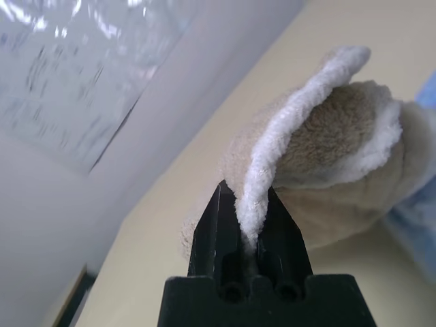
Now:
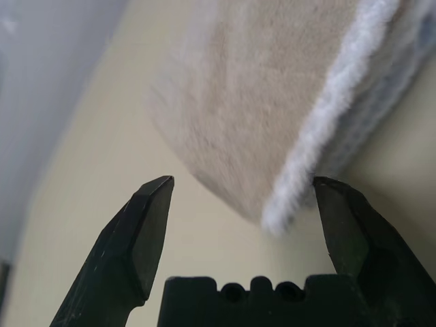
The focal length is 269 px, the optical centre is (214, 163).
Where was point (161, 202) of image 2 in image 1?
on the gripper
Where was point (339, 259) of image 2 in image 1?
on the gripper
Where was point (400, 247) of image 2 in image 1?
on the gripper
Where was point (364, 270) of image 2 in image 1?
on the gripper
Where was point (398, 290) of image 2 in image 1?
on the gripper
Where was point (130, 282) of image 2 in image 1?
on the gripper
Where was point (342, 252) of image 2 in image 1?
on the gripper
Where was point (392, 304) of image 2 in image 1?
on the gripper
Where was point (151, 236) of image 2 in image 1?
on the gripper
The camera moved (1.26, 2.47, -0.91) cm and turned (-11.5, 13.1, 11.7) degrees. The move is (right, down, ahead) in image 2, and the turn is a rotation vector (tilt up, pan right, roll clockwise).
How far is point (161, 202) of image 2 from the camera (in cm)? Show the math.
In image 1: it moves with the camera, so can't triangulate
Estimated depth ≈ 10.8 cm
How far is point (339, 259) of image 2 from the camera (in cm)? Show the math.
In image 1: it moves with the camera, so can't triangulate
Estimated depth ≈ 9.5 cm
